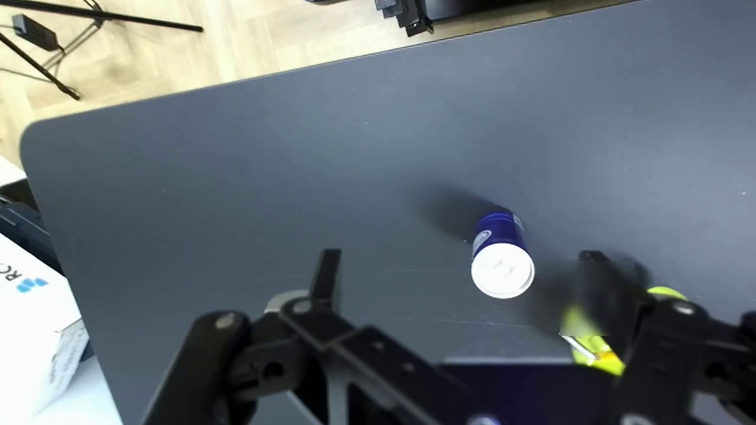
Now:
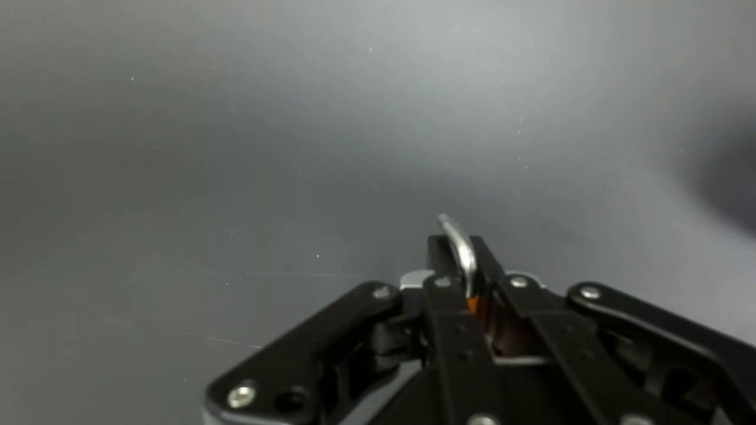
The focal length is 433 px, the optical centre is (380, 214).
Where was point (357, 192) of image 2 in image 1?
[287, 235]
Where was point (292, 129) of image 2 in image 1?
[250, 209]
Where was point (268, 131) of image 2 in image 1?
[238, 211]
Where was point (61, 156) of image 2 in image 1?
[130, 232]
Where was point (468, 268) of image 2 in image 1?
moved
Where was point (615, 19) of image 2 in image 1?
[385, 151]
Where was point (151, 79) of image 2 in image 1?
[172, 189]
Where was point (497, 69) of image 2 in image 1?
[339, 175]
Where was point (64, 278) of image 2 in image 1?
[144, 294]
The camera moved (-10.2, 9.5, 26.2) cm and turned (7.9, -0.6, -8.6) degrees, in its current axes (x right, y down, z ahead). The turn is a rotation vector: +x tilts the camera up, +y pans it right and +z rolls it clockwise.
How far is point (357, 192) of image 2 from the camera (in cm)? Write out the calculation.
In image 1: (287, 235)
Lens distortion: small
Without the rotation = (287, 235) rotated by (-7.9, 0.6, 8.6) degrees = (284, 281)
Disparity in y = 281 - 192 = 89 px
Pixels from centre = 281 - 214 = 67 px
Depth = (focal length · move down - pixels from centre · move ahead) / disparity = (433 · 9.5 - 67 · 26.2) / 89 = (4113.5 - 1755.4) / 89 = 2358.1 / 89 = 26.5 cm
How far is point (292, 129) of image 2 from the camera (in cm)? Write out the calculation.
In image 1: (250, 209)
Lens distortion: small
Without the rotation = (250, 209) rotated by (-7.9, 0.6, 8.6) degrees = (252, 250)
Disparity in y = 250 - 129 = 121 px
Pixels from centre = 250 - 214 = 36 px
Depth = (focal length · move down - pixels from centre · move ahead) / disparity = (433 · 9.5 - 36 · 26.2) / 121 = (4113.5 - 943.2) / 121 = 3170.3 / 121 = 26.2 cm
